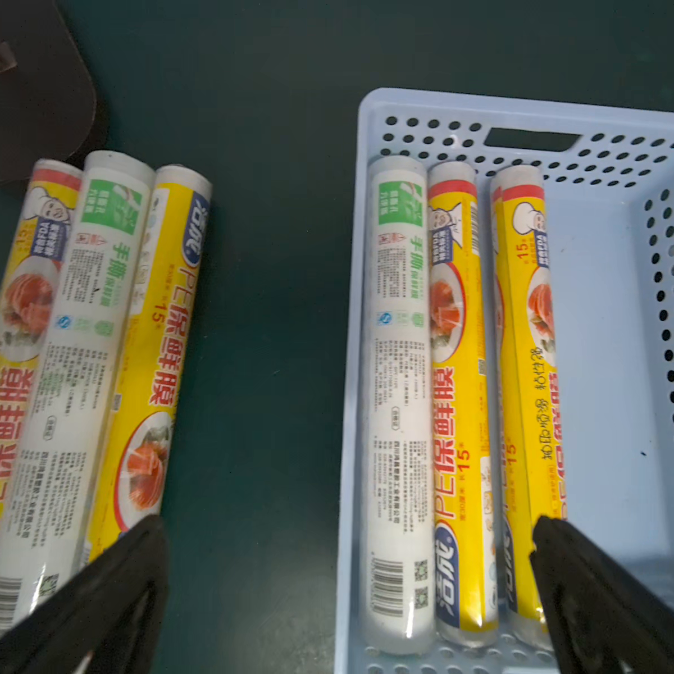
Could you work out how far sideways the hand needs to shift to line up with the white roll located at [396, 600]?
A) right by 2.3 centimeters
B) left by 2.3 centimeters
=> A
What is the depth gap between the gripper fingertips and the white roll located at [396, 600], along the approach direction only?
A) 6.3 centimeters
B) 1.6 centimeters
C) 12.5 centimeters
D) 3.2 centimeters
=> A
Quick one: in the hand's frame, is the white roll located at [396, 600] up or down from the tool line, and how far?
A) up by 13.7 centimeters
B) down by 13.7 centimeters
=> B
